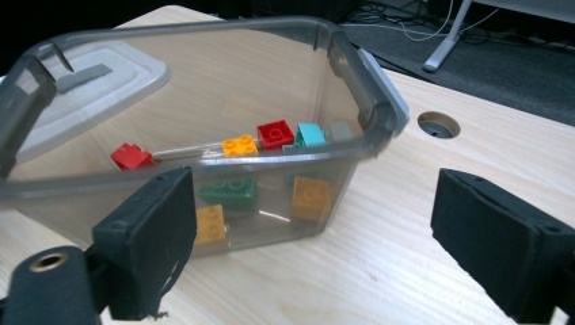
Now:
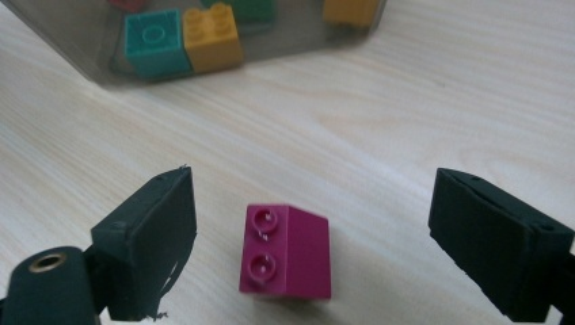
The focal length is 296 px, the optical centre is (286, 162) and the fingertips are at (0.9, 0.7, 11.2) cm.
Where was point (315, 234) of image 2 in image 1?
out of view
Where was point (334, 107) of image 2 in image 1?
[293, 296]
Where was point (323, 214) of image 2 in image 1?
out of view
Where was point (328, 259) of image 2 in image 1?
out of view
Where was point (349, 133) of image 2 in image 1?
[303, 322]
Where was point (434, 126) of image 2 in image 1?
[366, 320]
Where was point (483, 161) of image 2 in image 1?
out of view
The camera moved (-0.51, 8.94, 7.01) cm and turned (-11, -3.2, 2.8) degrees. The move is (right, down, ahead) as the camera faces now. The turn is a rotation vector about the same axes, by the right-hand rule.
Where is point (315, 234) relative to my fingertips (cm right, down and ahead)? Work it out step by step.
Match in image 1: out of view, so can't triangulate
Estimated depth ≈ 11.7 cm
Right of the camera = (x − centre x) × depth / focal length = (315 − 286) × 11.7 / 296 = 1.1 cm
Down from the camera = (y − centre y) × depth / focal length = (234 − 162) × 11.7 / 296 = 2.8 cm
From the fingertips = (right, down, depth) − fingertips = (1.1, 2.8, 11.7) − (0.9, 0.7, 11.2) = (0.2, 2.1, 0.5) cm
If I closed now, would that point be between the fingertips? no
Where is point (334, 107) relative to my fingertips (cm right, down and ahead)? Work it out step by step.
Match in image 1: (293, 296)
Lens distortion: small
Corrected for the turn = (293, 296) rotated by (11, 3.2, -2.8) degrees = (313, 232)
Disparity in y = 232 − 107 = 125 px
Pixels from centre = 232 − 162 = 70 px
Depth = (focal length × move down − pixels from centre × move ahead) / disparity = (296 × 8.94 − 70 × 7.01) / 125 = (2646.24 − 490.7) / 125 = 2155.54 / 125 = 17.2 cm
Right of the camera = (x − centre x) × depth / focal length = (334 − 286) × 17.2 / 296 = 2.8 cm
Down from the camera = (y − centre y) × depth / focal length = (107 − 162) × 17.2 / 296 = -3.2 cm
From the fingertips = (right, down, depth) − fingertips = (2.8, -3.2, 17.2) − (0.9, 0.7, 11.2) = (1.9, -3.9, 6.0) cm
If I closed now, would that point be between the fingertips? no
